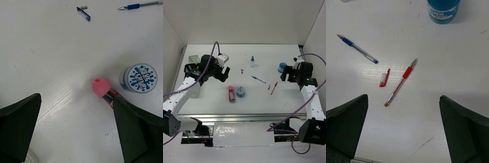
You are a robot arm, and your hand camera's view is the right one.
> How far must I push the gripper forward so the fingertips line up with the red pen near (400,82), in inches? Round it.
5 inches
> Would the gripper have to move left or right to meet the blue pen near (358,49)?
Left
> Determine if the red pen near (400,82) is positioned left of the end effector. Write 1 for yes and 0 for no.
1
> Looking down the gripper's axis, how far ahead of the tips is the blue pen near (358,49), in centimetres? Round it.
20 centimetres
